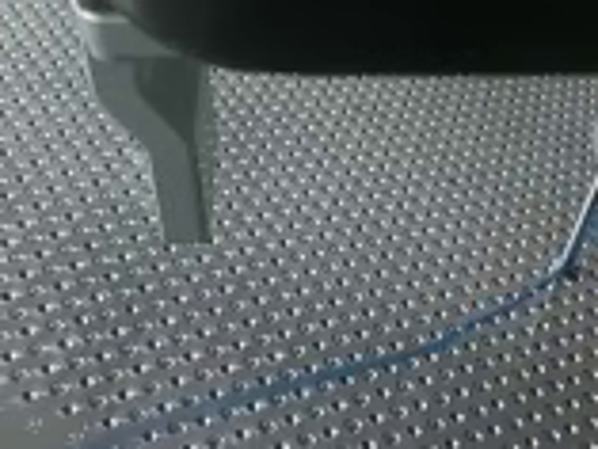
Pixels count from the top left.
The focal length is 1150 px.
Input: Find the distance between the point at 527,447 and the camera. Use inches. Leave out the unit.
Output: 23.4
Input: Guess how far the point at 470,214 is from the lens. Use inches. Leave out the unit.
Output: 29.9
Input: depth of the point at 489,157
Use inches. Leave out the unit.
Output: 32.7
